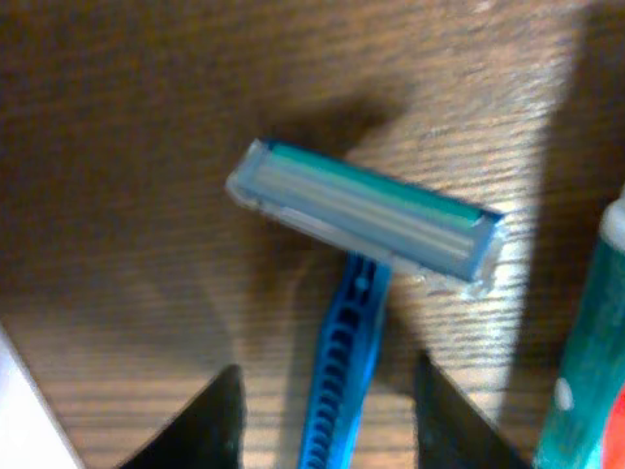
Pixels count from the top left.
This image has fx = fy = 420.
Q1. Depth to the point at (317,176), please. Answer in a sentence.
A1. The z-distance from the camera to the point at (317,176) is 69 millimeters.

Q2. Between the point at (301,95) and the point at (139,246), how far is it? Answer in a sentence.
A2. The vector from the point at (139,246) to the point at (301,95) has a length of 48 millimeters.

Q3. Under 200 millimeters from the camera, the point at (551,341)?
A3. Yes

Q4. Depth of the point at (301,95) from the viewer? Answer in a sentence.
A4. The distance between the lens and the point at (301,95) is 73 millimeters.

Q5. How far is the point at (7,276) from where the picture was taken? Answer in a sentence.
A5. The point at (7,276) is at a depth of 100 millimeters.

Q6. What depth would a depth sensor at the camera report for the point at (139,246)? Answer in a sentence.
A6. In this image, the depth of the point at (139,246) is roughly 91 millimeters.

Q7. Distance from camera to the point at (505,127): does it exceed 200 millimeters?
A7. No

